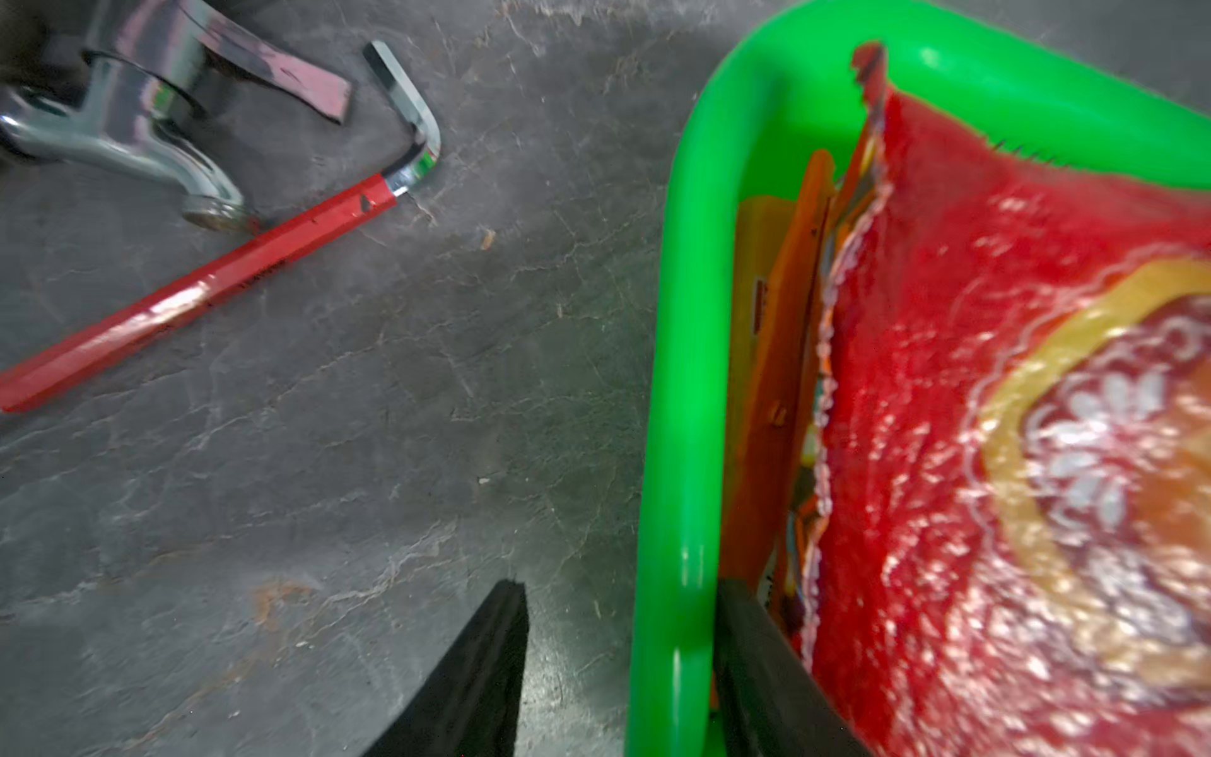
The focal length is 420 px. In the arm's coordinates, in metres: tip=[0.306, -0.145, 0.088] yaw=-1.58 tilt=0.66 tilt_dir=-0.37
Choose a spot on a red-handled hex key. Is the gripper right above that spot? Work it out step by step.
Red-handled hex key: at (197, 296)
Spot straight below the gripper: (611, 607)
Gap right in the image: about -0.123 m
Gap up in the image: about 0.079 m
Image right, in the arm's axes = (cos(yaw), sin(yaw)) = (cos(-1.58), sin(-1.58)) = (-0.009, -1.000)
Image up, in the arm's axes = (-sin(yaw), cos(yaw)) = (1.000, -0.009)
Move = gap right * image right + gap up * image up = -0.123 * (-0.009, -1.000) + 0.079 * (1.000, -0.009) = (0.080, 0.122) m
Target = tip + move = (0.306, -0.145) + (0.080, 0.122) = (0.386, -0.023) m
Length of the move = sqrt(0.080^2 + 0.122^2) = 0.146 m
Lined up (within 0.02 m)? 0.146 >= 0.02, so no
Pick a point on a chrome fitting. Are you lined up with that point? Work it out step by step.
Chrome fitting: at (124, 144)
Spot straight below the gripper: (611, 607)
Gap right in the image: about -0.139 m
Gap up in the image: about 0.119 m
Image right, in the arm's axes = (cos(yaw), sin(yaw)) = (cos(-1.58), sin(-1.58)) = (-0.009, -1.000)
Image up, in the arm's axes = (-sin(yaw), cos(yaw)) = (1.000, -0.009)
Move = gap right * image right + gap up * image up = -0.139 * (-0.009, -1.000) + 0.119 * (1.000, -0.009) = (0.120, 0.138) m
Target = tip + move = (0.306, -0.145) + (0.120, 0.138) = (0.426, -0.007) m
Length of the move = sqrt(0.120^2 + 0.138^2) = 0.183 m
Lined up (within 0.02 m)? 0.183 >= 0.02, so no
